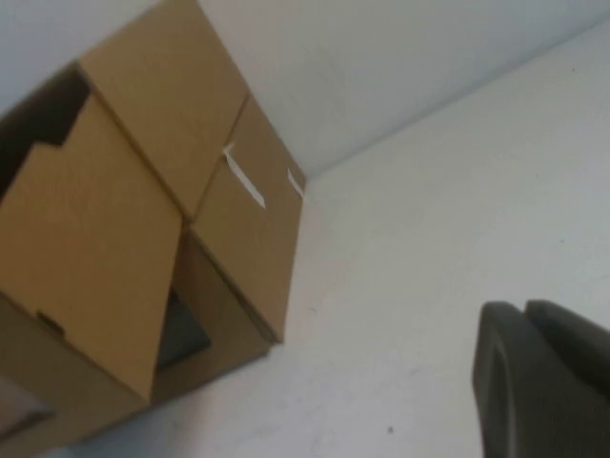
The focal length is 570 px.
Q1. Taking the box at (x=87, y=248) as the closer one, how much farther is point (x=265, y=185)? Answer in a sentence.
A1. It's 0.312 meters deeper.

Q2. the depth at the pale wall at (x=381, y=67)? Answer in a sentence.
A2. Its depth is about 0.752 meters.

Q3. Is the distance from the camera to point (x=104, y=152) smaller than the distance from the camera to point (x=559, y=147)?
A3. Yes

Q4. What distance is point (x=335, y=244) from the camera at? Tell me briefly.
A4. Roughly 0.638 meters.

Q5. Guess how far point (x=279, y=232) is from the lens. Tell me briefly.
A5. Depth: 0.658 meters.

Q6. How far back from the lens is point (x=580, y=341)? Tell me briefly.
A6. Roughly 0.095 meters.

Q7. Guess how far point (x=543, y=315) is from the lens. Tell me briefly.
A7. Maybe 0.106 meters.

